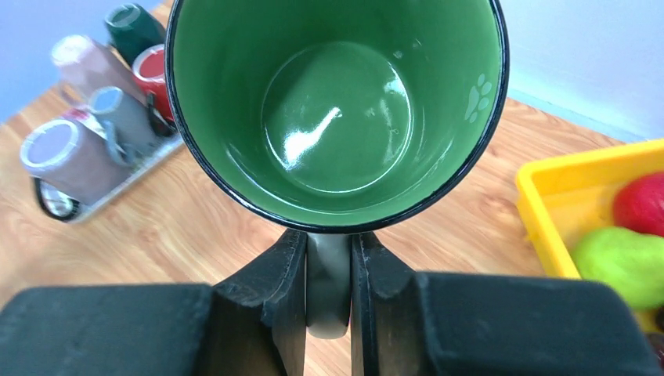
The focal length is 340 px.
Let me know the depth of the point at (163, 193). Use a full sentence.
The point at (163, 193) lies at roughly 46.0cm from the camera.
How far is it from the point at (343, 101) over to the point at (597, 64)? Tell me briefly.
Straight-line distance, the point at (343, 101) to the point at (597, 64): 38.9cm.
Answer this for the image: the point at (625, 247) closer to the camera than the point at (424, 142)? Return a boolean.
false
nearer the camera? the point at (343, 101) or the point at (597, 64)
Use a full sentence.
In the depth comparison of the point at (343, 101) and the point at (597, 64), the closer one is the point at (343, 101).
How far does the camera sit from the point at (345, 157)? Use a full sentence.
The scene depth at the point at (345, 157) is 14.8cm.
How far does the camera sit from the point at (433, 100)? Use a full sentence.
Relative to the camera, the point at (433, 100) sits at a depth of 13.0cm.
How far off is the point at (163, 193) from the point at (345, 157)? Use a full sentence.
As the crow flies, the point at (345, 157) to the point at (163, 193) is 39.2cm.
